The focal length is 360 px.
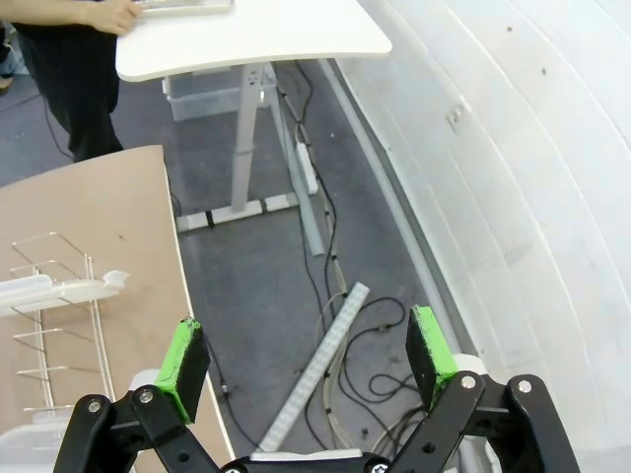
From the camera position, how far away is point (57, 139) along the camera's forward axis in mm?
1387

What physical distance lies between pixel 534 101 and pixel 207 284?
4.234ft

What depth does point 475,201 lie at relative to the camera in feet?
3.94

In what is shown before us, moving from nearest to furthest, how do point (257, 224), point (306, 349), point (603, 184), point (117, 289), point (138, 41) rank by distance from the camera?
point (117, 289) → point (138, 41) → point (603, 184) → point (306, 349) → point (257, 224)

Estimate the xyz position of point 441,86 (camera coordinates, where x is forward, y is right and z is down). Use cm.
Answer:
(120.7, 47.2, -59.0)

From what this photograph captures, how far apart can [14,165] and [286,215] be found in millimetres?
1403

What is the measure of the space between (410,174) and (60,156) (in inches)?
64.67

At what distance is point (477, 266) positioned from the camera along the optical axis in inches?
49.60

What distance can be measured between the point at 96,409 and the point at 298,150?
1605 millimetres

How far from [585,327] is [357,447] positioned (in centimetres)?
90.6

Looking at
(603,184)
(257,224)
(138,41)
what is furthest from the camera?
(257,224)

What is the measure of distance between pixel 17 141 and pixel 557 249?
2.36m

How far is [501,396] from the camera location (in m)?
0.09

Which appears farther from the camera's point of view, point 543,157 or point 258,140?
point 258,140

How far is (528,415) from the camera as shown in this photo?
7.3 centimetres

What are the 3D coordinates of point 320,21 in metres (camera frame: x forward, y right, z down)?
(0.706, 0.012, -0.503)

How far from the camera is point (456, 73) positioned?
3.635ft

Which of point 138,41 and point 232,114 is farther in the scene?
point 232,114

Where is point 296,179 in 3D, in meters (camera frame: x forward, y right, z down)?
(1.563, -0.085, -0.278)

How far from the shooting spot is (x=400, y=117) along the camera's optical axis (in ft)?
4.88

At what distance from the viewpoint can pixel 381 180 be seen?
5.431 ft

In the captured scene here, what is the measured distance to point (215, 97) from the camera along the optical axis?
154.5 centimetres

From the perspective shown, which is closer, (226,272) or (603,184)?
(603,184)
